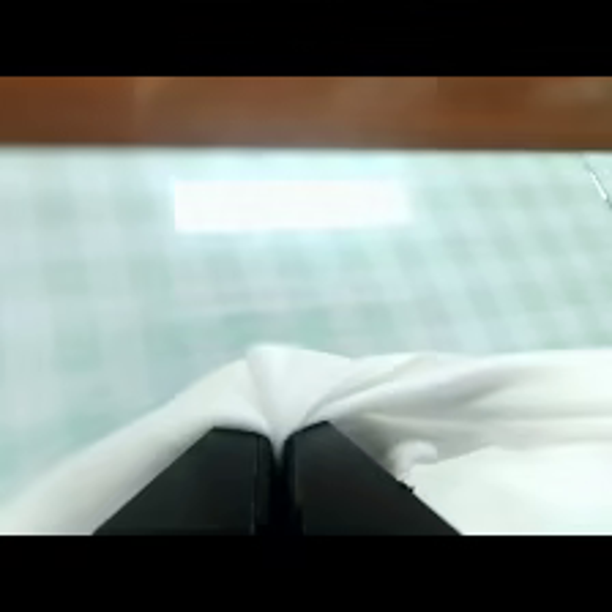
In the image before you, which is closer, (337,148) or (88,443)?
(88,443)

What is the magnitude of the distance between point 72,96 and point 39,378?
328mm

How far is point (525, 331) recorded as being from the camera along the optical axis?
780 mm

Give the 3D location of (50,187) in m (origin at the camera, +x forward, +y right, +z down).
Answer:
(0.637, -0.228, -0.126)

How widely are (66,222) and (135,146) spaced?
0.129 metres

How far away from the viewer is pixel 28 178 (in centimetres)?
63.3

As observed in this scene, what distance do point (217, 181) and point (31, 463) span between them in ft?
1.179

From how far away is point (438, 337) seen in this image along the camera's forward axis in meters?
0.725

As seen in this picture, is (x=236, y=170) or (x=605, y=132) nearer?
(x=236, y=170)

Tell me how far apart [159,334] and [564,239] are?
59.0 centimetres

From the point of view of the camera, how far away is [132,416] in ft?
1.811

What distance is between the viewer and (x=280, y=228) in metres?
0.719

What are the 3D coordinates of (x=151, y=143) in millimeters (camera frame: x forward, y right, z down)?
(711, -145, -188)

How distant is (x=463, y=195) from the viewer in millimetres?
863

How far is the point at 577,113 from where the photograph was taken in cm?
106.7

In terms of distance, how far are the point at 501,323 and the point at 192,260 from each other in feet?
1.216

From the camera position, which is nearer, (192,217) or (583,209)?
(192,217)

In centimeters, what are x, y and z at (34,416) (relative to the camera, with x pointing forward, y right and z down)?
(52.1, -19.9, 8.0)

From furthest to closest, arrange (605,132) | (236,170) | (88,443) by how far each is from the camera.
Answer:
(605,132)
(236,170)
(88,443)

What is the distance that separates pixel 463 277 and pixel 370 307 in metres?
0.148

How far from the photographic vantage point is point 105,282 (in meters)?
0.607

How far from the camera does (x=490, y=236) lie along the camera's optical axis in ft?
2.767

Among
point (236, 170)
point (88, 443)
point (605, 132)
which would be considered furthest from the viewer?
point (605, 132)
